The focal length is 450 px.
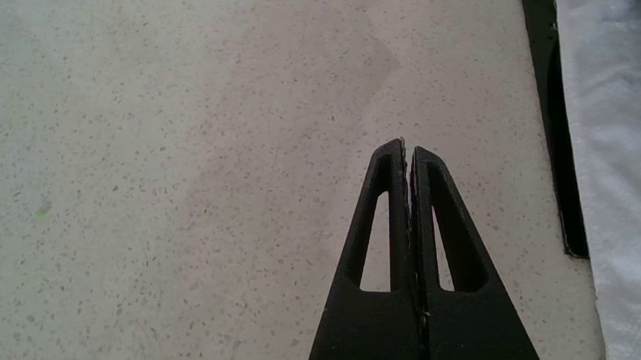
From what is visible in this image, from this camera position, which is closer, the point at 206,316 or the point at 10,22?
the point at 206,316

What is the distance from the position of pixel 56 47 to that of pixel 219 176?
0.679ft

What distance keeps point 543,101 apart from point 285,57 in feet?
0.732

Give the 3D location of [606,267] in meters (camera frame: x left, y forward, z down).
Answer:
(-0.189, 0.279, 0.058)

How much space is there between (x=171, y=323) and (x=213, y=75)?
20.3 cm

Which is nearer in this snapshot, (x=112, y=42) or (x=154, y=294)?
(x=154, y=294)

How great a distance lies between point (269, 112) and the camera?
362mm

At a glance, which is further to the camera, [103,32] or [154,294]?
[103,32]

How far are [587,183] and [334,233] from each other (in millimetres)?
187

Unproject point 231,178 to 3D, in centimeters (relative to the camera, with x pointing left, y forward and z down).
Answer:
(6.4, 33.0, -0.1)

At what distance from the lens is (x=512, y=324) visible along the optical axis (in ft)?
0.249

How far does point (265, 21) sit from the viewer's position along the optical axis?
0.419 m

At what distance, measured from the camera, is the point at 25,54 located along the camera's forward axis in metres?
0.403

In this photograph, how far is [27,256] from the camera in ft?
1.009

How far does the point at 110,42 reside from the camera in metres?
0.408

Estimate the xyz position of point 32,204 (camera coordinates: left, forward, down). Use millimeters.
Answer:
(200, 327, 17)

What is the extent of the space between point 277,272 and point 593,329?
0.203 m

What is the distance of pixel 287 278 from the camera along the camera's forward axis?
0.955 feet

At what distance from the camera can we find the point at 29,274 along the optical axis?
301mm

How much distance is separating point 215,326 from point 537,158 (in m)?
0.258

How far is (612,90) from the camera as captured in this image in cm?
34.6
